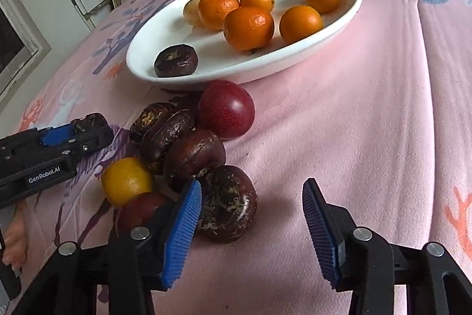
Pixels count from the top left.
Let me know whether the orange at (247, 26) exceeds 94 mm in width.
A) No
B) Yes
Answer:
A
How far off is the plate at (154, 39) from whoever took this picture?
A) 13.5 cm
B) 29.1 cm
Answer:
B
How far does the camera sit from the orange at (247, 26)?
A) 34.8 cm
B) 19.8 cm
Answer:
B
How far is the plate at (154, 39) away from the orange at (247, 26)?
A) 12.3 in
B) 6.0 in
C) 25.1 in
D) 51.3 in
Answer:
B
